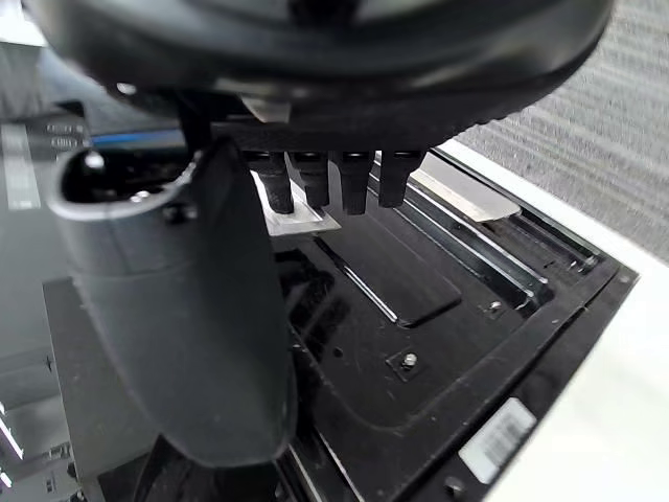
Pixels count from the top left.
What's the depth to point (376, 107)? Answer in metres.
About 0.051 metres.
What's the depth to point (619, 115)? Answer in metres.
About 0.469 metres.
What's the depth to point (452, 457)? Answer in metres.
About 0.141 metres.
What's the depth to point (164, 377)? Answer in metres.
About 0.059 metres.
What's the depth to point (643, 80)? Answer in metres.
About 0.437 metres.
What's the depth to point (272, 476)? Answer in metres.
About 0.121 metres.
